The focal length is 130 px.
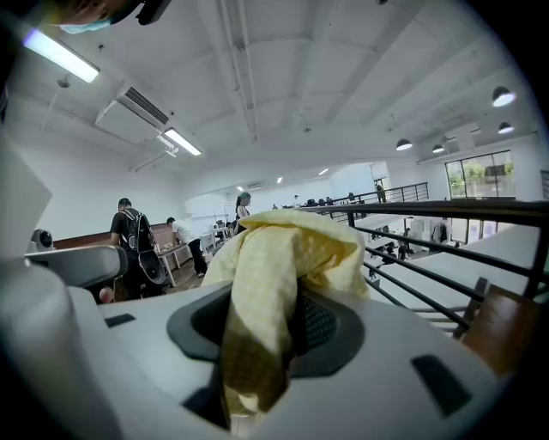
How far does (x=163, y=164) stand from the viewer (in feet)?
9.858

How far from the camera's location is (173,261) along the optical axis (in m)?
3.205

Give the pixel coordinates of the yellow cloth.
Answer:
[267,276]

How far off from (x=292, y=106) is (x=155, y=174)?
4104 millimetres

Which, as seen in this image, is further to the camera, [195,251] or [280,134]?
[280,134]

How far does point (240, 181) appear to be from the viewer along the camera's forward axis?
3913 millimetres

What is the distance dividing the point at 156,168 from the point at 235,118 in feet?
8.637

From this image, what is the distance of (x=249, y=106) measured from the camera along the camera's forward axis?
2276mm

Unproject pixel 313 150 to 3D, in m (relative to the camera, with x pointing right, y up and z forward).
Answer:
(1.489, 2.227, 3.746)

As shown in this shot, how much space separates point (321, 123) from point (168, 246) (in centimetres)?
565.6

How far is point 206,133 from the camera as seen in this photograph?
2759 millimetres

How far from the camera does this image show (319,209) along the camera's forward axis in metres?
1.903

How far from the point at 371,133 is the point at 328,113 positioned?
2073 millimetres

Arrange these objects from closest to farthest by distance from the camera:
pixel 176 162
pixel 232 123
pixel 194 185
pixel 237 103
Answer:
pixel 237 103
pixel 232 123
pixel 176 162
pixel 194 185

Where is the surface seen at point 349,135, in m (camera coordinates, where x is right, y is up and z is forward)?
(2.827, 2.911, 3.548)

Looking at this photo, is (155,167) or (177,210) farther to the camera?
(177,210)

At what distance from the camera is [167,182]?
3340mm

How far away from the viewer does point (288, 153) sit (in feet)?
12.410
